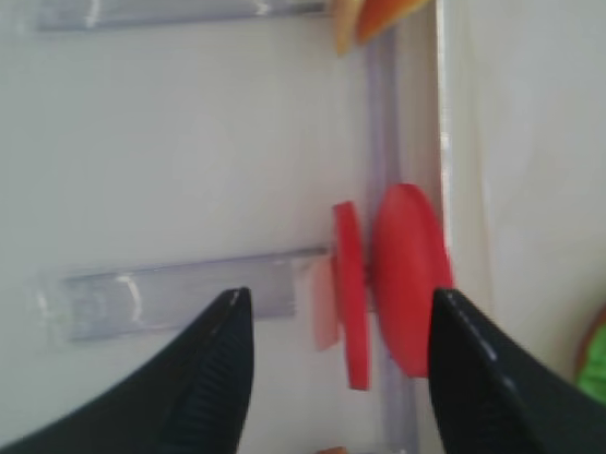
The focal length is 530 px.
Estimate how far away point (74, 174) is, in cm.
26.3
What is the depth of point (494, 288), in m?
0.281
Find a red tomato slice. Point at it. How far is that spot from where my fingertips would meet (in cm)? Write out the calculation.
Where the fingertips would meet: pixel (343, 309), depth ≈ 12.1 cm
Red tomato slice: pixel (411, 265), depth ≈ 20.4 cm
Forward = object depth − fingertip depth = 20.4 − 12.1 = 8.3 cm
Right of the fingertips ≈ 2.7 cm
Down from the fingertips ≈ 0.2 cm
Distance = √(forward² + right² + down²) = √(8.3² + 2.7² + 0.2²) = 8.7 cm
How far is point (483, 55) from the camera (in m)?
0.269
